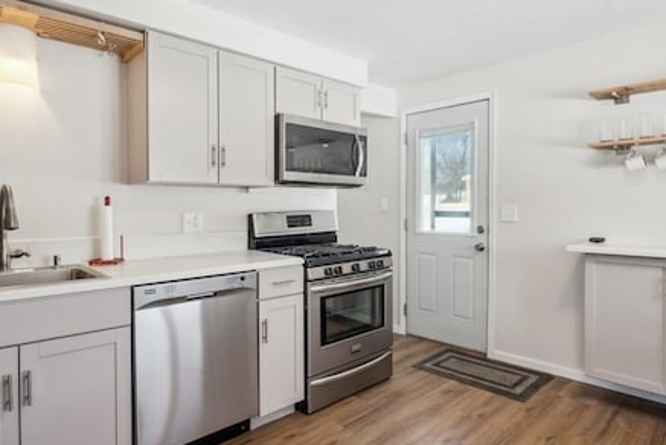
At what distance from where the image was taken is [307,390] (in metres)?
2.61

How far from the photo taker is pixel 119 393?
1.93m

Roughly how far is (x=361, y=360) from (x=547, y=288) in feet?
4.79

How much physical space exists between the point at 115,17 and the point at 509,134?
2.71 m

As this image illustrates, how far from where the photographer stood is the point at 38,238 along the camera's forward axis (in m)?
2.27

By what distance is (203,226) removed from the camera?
2812 millimetres

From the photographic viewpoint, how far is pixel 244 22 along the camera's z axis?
263cm

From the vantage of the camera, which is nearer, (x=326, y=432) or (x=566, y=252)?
(x=326, y=432)

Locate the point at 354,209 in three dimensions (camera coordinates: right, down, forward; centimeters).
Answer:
(23, -14, 445)

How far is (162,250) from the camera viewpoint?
8.67 feet

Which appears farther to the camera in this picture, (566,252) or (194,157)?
(566,252)

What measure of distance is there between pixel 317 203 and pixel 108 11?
185cm

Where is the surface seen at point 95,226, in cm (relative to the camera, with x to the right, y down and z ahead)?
(-130, 2, 245)

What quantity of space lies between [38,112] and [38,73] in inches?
7.7

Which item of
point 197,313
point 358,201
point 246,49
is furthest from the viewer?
point 358,201

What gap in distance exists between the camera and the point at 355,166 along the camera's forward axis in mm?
3157

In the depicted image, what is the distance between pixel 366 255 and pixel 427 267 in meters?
1.21

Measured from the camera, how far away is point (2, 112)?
217 centimetres

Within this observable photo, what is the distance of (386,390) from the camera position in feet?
9.51

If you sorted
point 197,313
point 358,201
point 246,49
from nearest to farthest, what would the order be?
point 197,313 < point 246,49 < point 358,201

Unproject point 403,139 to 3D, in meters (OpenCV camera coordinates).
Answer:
(0.67, -0.78, 3.98)

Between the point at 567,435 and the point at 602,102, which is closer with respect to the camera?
the point at 567,435

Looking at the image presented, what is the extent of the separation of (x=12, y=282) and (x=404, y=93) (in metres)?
3.24
